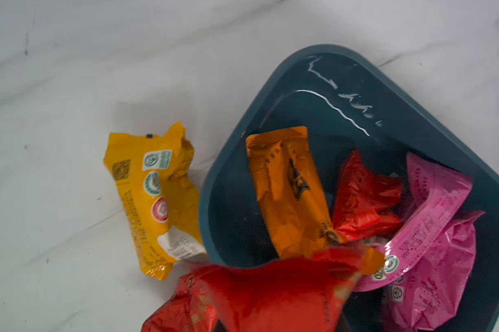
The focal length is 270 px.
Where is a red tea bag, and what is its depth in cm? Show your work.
Position in the image: (367, 192)
Edge pixels: (335, 195), (400, 195)
Size in pixels = 400 - 335 = 65 px
Real size ≈ 5.4 cm
Depth = focal length · real size / size in pixels = 270 · 5.4 / 65 = 22.4 cm
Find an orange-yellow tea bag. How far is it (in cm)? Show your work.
Position in the image: (289, 190)
Edge pixels: (258, 202), (320, 183)
Size in pixels = √((320 - 258)² + (202 - 183)²) = 65 px
Real size ≈ 4.4 cm
Depth = focal length · real size / size in pixels = 270 · 4.4 / 65 = 18.3 cm
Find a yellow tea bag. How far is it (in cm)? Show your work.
Position in the image: (148, 161)
Edge pixels: (141, 136), (183, 258)
Size in pixels = √((183 - 141)² + (258 - 136)²) = 129 px
Real size ≈ 8.0 cm
Depth = focal length · real size / size in pixels = 270 · 8.0 / 129 = 16.7 cm
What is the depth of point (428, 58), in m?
0.279
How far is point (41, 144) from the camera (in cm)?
19.7
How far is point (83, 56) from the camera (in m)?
0.205
